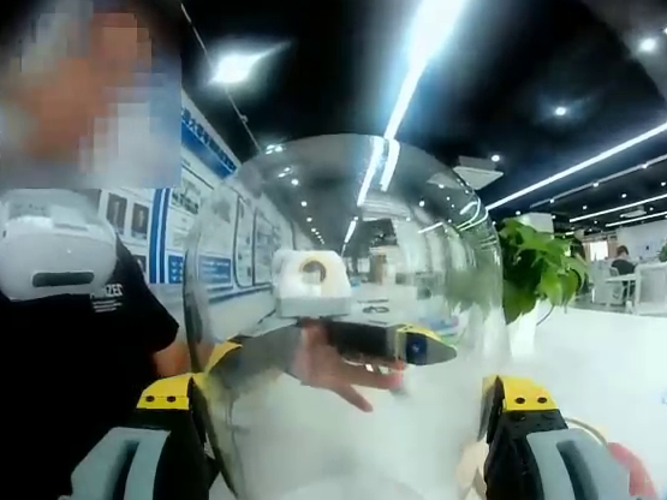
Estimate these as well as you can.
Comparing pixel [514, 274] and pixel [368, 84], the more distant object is pixel [368, 84].
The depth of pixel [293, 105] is 259 cm.
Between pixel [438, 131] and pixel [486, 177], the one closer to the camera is pixel [438, 131].
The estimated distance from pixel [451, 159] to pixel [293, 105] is 242 cm.
